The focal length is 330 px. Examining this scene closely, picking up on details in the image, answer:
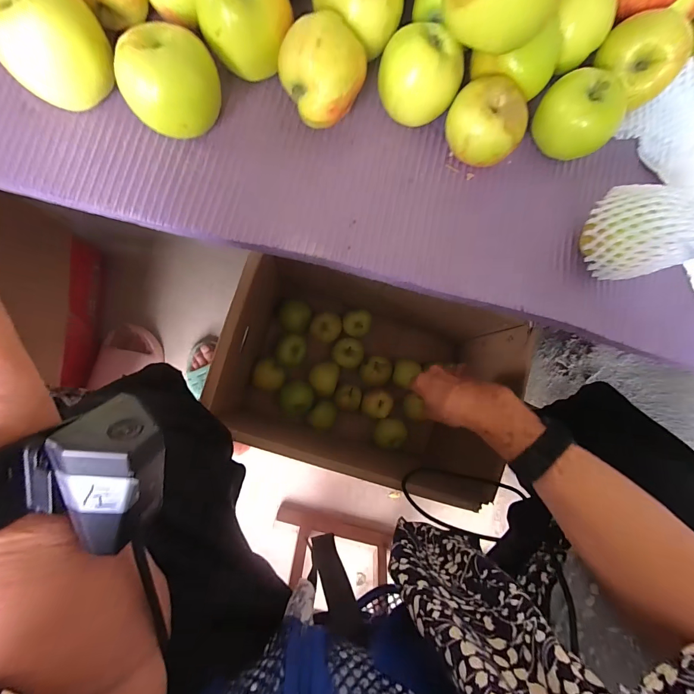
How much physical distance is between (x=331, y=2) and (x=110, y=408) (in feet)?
1.025

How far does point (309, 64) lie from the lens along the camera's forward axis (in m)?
0.233

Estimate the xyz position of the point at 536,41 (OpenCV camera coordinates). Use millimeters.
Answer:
(137, -221, 242)

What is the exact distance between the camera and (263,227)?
0.261m

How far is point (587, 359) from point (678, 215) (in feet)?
1.352

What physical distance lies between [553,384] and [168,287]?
797 millimetres

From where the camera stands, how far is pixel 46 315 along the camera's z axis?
0.478 metres

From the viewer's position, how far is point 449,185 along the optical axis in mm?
291

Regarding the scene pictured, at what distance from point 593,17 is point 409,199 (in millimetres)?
200

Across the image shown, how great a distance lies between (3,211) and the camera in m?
0.388

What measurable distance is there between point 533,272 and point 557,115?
0.125 m

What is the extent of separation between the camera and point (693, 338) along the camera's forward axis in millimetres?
310

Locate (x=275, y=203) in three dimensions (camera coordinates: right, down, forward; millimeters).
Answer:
(-57, -115, 266)

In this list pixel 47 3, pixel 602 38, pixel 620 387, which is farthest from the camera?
pixel 620 387

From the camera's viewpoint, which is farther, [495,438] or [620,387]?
[620,387]

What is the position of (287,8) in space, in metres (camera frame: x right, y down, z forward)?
(-0.042, -0.242, 0.238)

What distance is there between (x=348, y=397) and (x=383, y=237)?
422mm

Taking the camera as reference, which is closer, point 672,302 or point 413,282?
point 413,282

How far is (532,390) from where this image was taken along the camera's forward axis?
695mm

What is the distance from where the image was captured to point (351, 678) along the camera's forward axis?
0.213 m

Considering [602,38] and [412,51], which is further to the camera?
[602,38]

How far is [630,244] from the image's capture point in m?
0.247

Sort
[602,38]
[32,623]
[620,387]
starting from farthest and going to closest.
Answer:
[620,387] > [602,38] > [32,623]
